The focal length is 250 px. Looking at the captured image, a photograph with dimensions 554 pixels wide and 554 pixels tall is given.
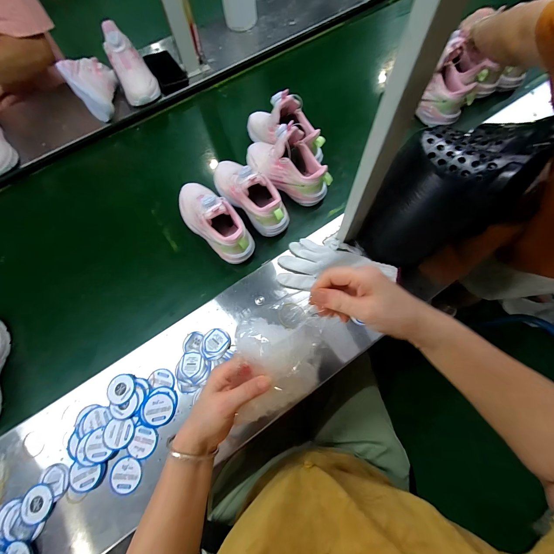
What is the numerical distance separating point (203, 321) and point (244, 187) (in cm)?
26.2

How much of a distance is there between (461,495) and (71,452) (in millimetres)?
954

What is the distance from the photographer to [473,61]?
60.5 cm

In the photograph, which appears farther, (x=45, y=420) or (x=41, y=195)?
(x=41, y=195)

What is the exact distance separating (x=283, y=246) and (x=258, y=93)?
0.503m

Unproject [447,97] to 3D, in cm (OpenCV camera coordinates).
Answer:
(39.0, -41.2, 58.1)

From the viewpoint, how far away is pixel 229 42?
760 mm

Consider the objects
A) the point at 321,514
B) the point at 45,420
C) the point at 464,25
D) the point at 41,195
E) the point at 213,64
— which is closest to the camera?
the point at 321,514

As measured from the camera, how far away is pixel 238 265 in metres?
0.544

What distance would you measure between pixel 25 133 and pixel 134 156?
35.8 cm

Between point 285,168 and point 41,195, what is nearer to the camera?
point 285,168

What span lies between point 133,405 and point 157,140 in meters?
0.685

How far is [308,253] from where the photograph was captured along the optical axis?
49.6cm

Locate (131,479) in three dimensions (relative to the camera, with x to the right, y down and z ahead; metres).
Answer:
(-0.219, 0.305, 0.383)

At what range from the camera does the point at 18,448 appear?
1.339ft

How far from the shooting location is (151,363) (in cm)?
44.9

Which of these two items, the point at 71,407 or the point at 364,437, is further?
the point at 364,437

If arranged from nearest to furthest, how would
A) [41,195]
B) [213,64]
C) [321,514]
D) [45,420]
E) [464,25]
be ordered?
[321,514]
[45,420]
[464,25]
[41,195]
[213,64]

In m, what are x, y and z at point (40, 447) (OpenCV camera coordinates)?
(-0.379, 0.274, 0.407)

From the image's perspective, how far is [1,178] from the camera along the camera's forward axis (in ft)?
1.900

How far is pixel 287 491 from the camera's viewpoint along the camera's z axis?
0.956 ft

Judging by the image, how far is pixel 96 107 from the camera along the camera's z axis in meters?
0.603

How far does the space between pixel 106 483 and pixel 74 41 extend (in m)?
1.694
